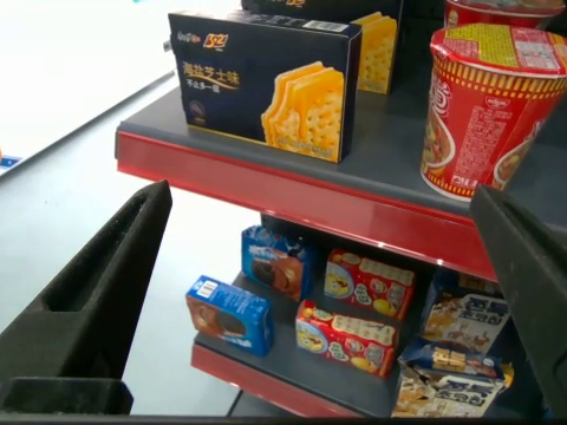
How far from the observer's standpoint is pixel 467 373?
421 millimetres

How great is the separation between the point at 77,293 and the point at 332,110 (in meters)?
0.22

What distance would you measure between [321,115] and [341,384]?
16.14 inches

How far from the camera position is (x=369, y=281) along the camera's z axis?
0.59m

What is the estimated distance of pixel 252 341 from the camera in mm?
559

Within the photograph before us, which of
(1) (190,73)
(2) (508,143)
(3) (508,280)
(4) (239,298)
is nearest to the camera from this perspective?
(3) (508,280)

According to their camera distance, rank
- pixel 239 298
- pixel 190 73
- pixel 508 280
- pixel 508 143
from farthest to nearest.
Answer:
pixel 239 298 → pixel 190 73 → pixel 508 143 → pixel 508 280

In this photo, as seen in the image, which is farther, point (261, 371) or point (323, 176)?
point (261, 371)

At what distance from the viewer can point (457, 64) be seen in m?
0.21

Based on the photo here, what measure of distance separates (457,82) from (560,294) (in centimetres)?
16.8

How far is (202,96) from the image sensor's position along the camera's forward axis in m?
0.31

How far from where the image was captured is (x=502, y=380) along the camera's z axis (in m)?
0.41

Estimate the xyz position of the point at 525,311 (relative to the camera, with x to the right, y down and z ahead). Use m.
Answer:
(0.063, 0.026, 0.099)

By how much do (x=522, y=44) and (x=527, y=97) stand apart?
0.05 meters

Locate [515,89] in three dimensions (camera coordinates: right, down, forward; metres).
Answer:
(0.125, -0.066, 0.204)

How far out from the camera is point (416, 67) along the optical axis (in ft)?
1.40

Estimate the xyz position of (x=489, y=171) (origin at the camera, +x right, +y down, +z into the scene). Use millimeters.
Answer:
(134, -26, 247)

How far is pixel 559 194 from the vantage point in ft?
0.90

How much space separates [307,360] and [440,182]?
1.279ft

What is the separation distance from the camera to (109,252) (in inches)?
3.88

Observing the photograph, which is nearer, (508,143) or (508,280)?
(508,280)

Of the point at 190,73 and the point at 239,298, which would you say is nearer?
the point at 190,73

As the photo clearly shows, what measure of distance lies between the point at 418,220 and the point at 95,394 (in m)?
0.25
